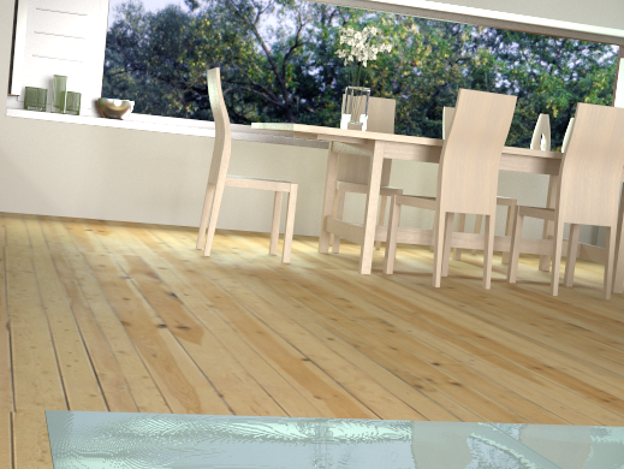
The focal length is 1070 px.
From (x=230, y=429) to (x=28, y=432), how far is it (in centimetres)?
45

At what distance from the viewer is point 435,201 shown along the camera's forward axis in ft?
18.0

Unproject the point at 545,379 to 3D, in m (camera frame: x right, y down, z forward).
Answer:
(0.74, 0.46, 3.37)

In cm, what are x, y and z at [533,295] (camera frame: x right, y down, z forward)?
(115, 32, 556)

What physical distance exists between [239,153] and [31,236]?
2.05 meters

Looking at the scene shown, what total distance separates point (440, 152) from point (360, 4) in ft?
8.84

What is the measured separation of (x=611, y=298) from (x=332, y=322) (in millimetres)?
2325

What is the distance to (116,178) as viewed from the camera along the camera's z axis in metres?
7.31

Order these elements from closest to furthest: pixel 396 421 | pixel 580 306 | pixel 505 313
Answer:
pixel 396 421, pixel 505 313, pixel 580 306

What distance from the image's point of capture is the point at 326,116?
26.7ft

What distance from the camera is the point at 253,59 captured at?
7921 mm

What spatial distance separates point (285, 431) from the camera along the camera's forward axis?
2.45 metres

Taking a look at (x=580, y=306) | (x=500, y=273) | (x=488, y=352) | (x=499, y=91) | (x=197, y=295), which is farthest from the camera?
(x=499, y=91)

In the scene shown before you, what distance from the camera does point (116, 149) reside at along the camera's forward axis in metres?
7.29

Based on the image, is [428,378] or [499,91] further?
[499,91]

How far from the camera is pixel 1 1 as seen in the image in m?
6.98

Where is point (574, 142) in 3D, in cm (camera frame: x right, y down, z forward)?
(137, -48, 557)

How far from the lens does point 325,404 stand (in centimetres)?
274

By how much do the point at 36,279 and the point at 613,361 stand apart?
2.27 metres

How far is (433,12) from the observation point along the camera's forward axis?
27.1ft

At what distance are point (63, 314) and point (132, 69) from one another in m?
4.35

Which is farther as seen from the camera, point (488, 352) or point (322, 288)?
point (322, 288)

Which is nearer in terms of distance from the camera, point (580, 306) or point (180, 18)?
point (580, 306)
